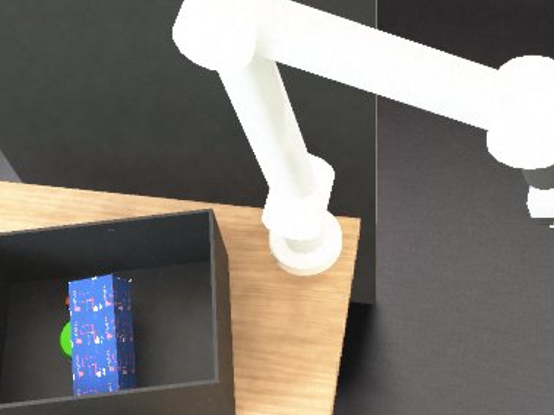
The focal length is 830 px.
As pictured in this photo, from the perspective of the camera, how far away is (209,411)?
132.0 centimetres

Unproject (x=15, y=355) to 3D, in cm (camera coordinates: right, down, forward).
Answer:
(-44.8, 25.5, 145.7)

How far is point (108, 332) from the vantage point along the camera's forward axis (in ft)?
4.373

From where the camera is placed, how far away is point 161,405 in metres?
1.279

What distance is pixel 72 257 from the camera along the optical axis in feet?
4.817

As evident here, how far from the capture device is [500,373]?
6.820ft

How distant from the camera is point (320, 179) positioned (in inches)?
53.09

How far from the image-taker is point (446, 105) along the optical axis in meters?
1.030

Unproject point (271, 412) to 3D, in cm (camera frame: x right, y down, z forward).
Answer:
(-0.9, 33.5, 135.8)

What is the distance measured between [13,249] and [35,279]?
115 millimetres

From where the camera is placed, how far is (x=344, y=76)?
1.027 meters

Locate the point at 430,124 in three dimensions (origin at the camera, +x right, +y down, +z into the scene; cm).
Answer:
(46.7, -25.1, 250.4)

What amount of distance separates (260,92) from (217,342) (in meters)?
0.387

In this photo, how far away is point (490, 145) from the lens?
1050 mm
